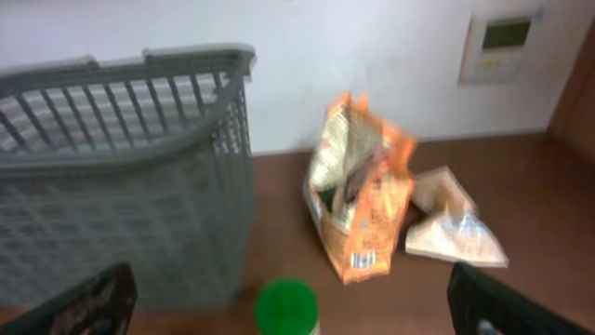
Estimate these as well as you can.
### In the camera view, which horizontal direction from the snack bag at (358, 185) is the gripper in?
left

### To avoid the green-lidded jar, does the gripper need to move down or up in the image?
up

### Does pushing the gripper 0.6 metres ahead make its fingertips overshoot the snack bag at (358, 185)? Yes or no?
yes

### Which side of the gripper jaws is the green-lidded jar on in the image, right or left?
left

